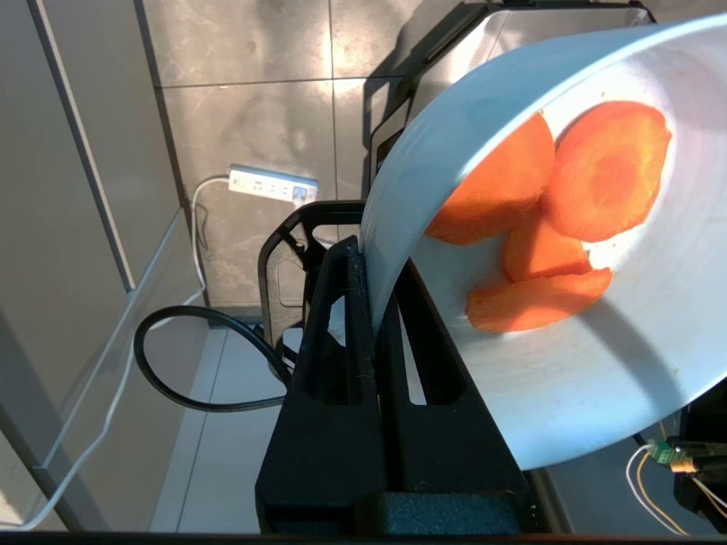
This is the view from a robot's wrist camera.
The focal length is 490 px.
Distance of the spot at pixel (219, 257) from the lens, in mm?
1282
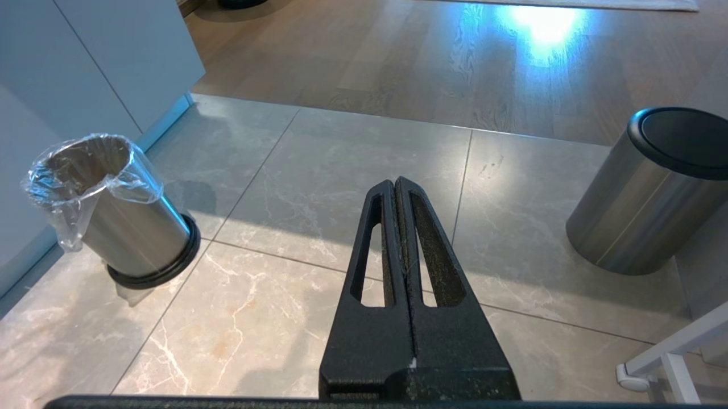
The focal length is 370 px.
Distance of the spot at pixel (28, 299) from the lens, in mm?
862
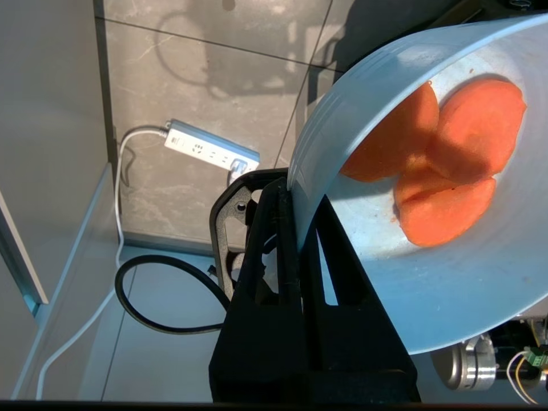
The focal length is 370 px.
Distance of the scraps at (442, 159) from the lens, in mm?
136
